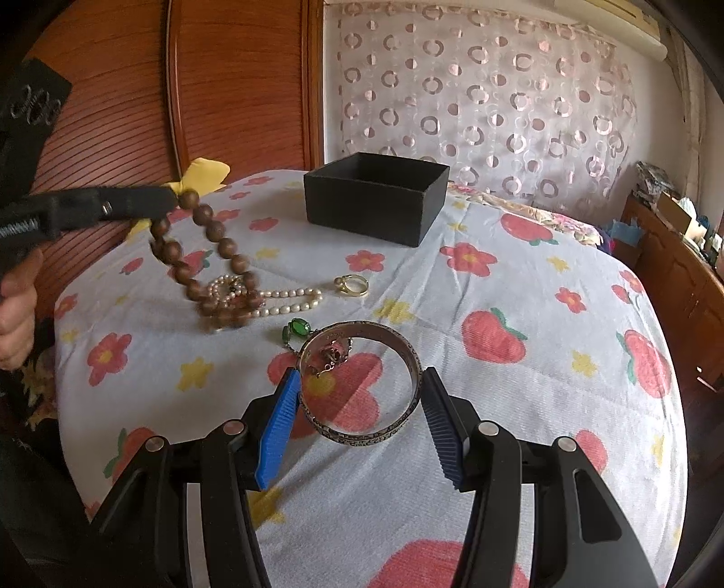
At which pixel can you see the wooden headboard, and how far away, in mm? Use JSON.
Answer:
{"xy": [239, 91], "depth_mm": 748}

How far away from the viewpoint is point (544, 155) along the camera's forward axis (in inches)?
56.07

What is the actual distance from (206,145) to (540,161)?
78.44 inches

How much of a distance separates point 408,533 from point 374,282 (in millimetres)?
174

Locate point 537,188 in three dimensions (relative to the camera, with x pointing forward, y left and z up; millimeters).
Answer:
(1599, -1284, 843)

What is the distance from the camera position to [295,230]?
286 millimetres

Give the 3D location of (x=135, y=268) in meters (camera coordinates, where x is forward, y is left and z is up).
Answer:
(0.241, 0.259, 0.042)

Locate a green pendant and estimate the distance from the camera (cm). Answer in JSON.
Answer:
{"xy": [297, 326], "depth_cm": 17.2}

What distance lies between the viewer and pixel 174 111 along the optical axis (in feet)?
1.849

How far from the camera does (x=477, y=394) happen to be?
142 mm

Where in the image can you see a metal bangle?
[362, 440]

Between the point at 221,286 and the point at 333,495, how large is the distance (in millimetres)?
180

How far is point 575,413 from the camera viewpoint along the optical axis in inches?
4.90

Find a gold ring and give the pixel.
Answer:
(350,284)

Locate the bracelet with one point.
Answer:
[212,230]

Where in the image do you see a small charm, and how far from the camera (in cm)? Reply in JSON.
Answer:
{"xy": [332, 353], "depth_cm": 16.3}

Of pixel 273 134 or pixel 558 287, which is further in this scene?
pixel 273 134

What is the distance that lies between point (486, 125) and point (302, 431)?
211.2cm

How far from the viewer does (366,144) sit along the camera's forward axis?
6.570 ft

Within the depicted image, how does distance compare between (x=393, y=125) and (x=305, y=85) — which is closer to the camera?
(x=305, y=85)

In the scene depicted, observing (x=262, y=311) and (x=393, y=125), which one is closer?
(x=262, y=311)

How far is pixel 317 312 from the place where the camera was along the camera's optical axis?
19.2cm

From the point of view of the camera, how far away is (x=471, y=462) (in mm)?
65
